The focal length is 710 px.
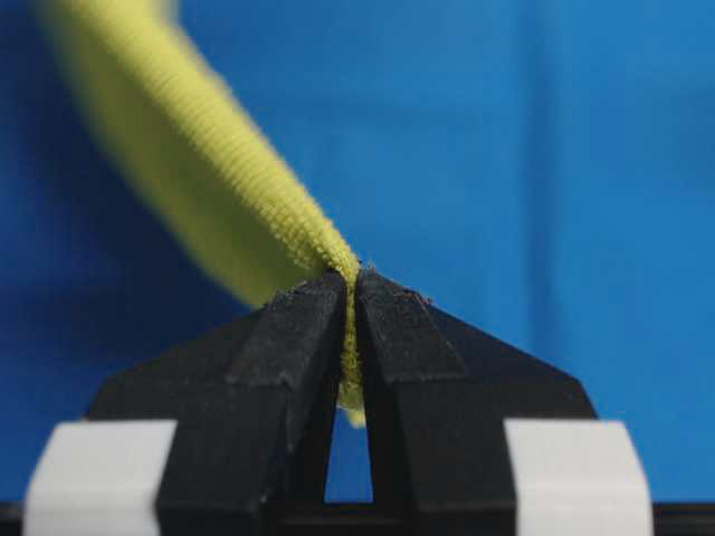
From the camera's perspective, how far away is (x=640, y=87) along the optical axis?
1.049 ft

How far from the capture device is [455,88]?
31.5cm

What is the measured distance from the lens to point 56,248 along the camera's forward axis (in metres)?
0.28

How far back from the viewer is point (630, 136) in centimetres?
31.3

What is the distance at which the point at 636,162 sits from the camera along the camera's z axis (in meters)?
0.31

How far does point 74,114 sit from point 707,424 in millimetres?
284

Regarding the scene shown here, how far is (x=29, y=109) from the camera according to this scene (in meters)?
0.29

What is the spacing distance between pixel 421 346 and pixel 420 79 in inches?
9.46

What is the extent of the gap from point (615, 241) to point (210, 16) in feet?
0.66

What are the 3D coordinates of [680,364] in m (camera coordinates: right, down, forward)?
(0.135, 0.041, 0.284)

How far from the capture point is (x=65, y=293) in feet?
0.90

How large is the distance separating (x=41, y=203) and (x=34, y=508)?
0.24m

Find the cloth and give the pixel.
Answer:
(213, 145)

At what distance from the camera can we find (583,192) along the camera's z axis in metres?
0.30

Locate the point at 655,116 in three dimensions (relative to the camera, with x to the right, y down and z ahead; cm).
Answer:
(13.9, -6.6, 31.6)
